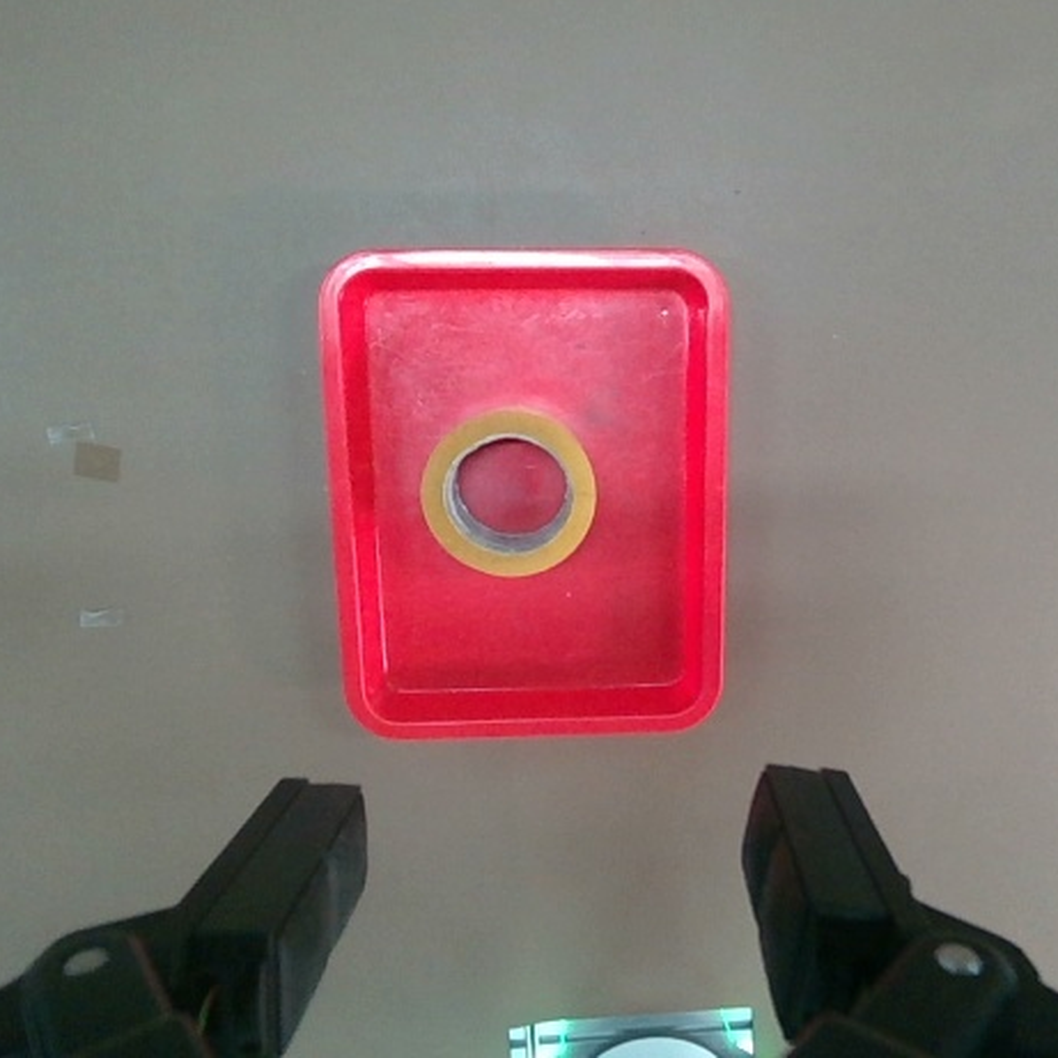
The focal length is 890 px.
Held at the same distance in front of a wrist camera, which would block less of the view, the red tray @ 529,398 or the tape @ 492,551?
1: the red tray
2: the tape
2
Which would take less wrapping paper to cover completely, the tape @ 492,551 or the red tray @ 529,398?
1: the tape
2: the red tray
1
